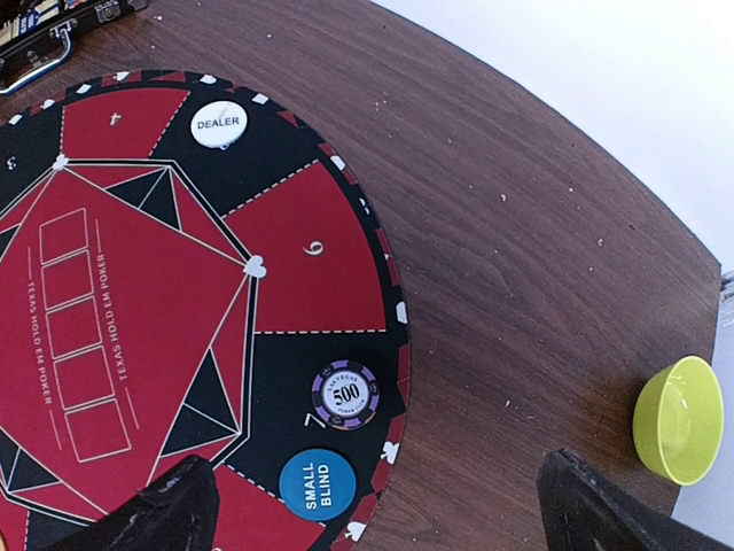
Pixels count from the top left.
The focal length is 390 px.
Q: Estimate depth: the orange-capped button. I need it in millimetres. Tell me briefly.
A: I can't find the orange-capped button in this picture.
Q: Where in the image do you see a yellow bowl, and how far from the camera (in millimetres)?
A: <679, 419>, 276 mm
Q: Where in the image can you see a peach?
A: The camera can't see the peach from here.
Q: Report the depth value at the surface at <467, 70>. I need it in millimetres. Tell me briefly.
A: That's 373 mm.
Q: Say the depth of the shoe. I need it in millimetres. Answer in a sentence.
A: This image doesn't seem to have a shoe in it.
Q: Could you estimate how far the surface at <535, 437> is from the camera? I need it in millimetres. Tell me briefly.
A: The surface at <535, 437> sits about 261 mm away.
Q: How far does the camera sit from the blue small-blind button? I need it in millimetres. Tell me briefly.
A: Approximately 219 mm.
Q: Report the depth value at the white dealer button. I need it in millimetres. Tell me briefly.
A: It's roughly 285 mm from the lens.
